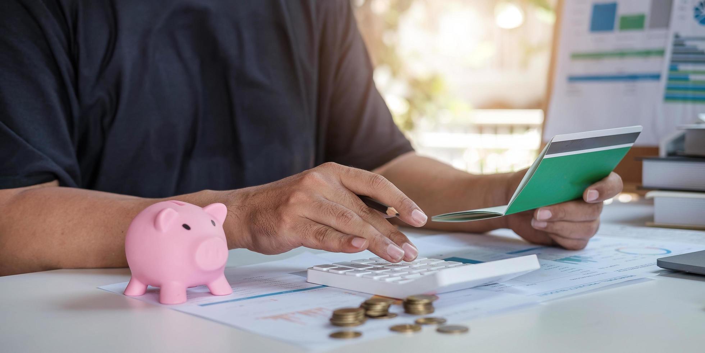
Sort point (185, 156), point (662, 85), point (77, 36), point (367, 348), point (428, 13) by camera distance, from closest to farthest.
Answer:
point (367, 348) < point (77, 36) < point (185, 156) < point (662, 85) < point (428, 13)

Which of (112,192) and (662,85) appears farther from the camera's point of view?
(662,85)

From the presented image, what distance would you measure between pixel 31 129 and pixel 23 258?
0.19 m

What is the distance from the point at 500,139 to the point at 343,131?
148 inches

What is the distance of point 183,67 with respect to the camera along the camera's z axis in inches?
44.6

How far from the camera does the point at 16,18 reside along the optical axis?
2.83 ft

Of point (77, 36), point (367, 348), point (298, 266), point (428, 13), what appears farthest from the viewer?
point (428, 13)

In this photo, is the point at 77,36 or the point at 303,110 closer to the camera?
the point at 77,36

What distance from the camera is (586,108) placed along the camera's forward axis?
1.67 metres

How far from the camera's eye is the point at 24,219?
0.76 meters

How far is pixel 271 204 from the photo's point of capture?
69cm

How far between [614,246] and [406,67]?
4.16 metres

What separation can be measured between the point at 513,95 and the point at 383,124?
498cm

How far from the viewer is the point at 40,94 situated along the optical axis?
86cm

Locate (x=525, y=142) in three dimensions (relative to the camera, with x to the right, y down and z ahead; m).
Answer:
(1.35, -0.27, 4.61)

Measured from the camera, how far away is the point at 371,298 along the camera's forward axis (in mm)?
561

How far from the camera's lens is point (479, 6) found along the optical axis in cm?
568

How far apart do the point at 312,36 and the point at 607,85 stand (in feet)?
2.84

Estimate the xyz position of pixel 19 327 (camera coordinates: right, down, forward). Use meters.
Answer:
(-0.28, 0.13, 0.49)

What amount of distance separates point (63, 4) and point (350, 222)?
0.64 meters

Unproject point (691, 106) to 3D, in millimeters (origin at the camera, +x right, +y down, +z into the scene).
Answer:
(877, -180, 1523)

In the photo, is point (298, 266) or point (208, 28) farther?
point (208, 28)

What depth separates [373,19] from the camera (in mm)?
4898
